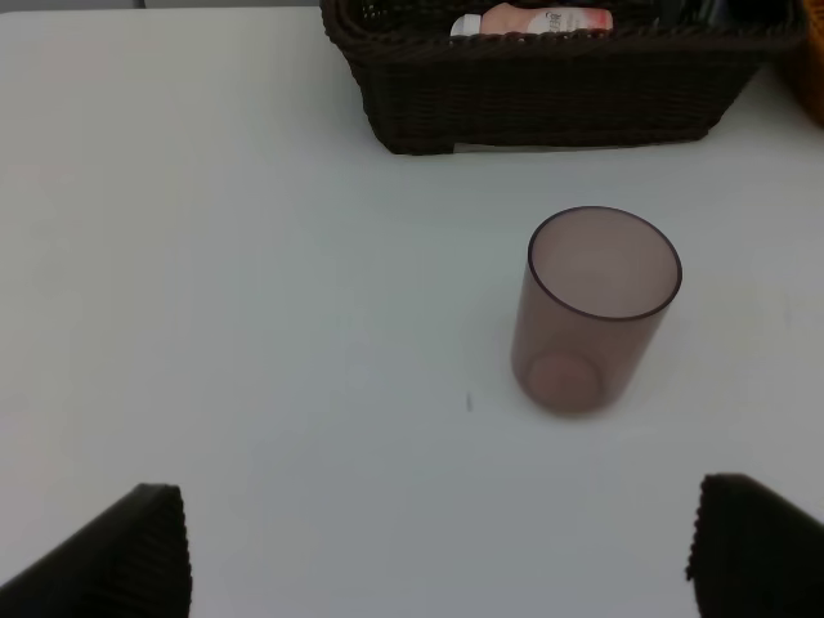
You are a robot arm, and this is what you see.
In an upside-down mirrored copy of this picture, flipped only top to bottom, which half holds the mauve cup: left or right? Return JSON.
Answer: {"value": "right"}
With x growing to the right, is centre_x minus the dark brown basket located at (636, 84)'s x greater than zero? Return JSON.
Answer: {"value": "no"}
